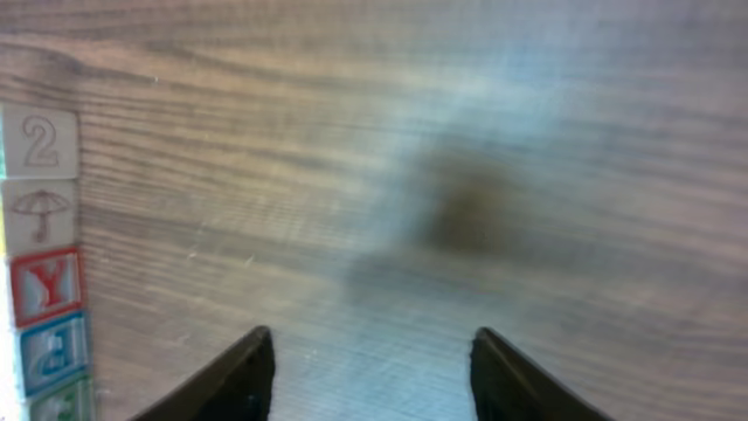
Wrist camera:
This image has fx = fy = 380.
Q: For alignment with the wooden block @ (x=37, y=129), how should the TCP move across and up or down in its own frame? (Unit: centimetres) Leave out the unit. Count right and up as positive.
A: -13.8, 3.7
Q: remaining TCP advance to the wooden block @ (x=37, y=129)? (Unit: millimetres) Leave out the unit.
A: 81
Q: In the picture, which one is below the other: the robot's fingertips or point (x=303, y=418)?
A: point (x=303, y=418)
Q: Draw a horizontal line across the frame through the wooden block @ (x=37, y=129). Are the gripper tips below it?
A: yes
